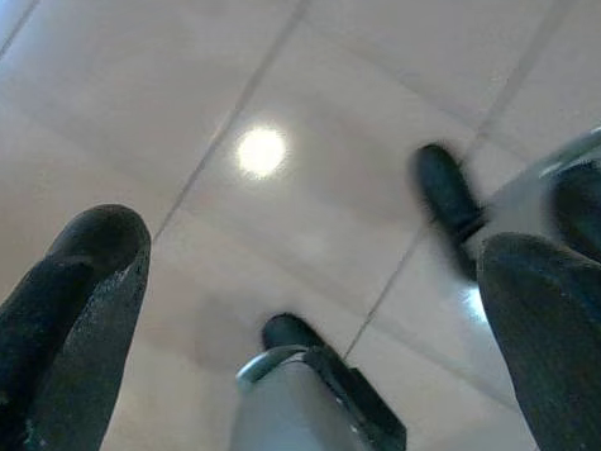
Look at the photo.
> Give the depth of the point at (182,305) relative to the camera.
698 millimeters.
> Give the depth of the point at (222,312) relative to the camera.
701 millimeters.
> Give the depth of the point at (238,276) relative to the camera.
699 millimeters.
